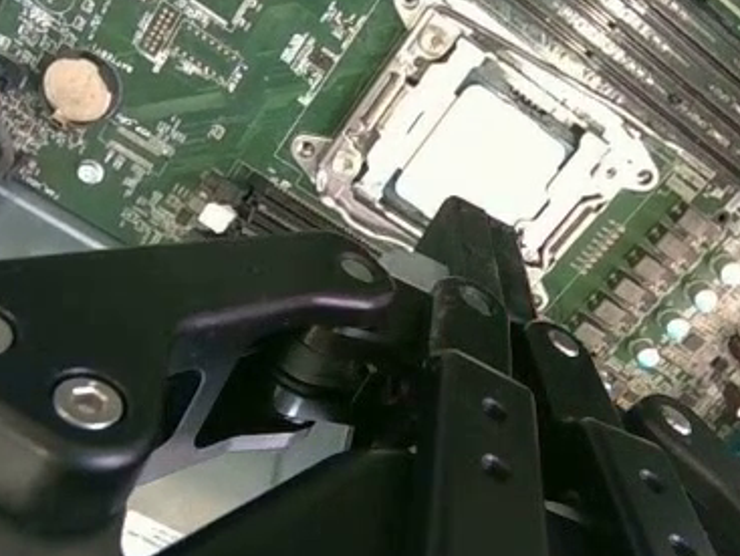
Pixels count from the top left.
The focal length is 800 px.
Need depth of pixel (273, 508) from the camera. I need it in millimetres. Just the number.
75
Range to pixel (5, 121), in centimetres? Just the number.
25.6
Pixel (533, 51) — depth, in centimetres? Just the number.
24.0
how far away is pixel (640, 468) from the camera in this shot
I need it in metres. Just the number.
0.091
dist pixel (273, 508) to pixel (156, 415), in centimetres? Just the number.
1.4
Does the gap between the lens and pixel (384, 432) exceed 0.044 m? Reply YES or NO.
YES.
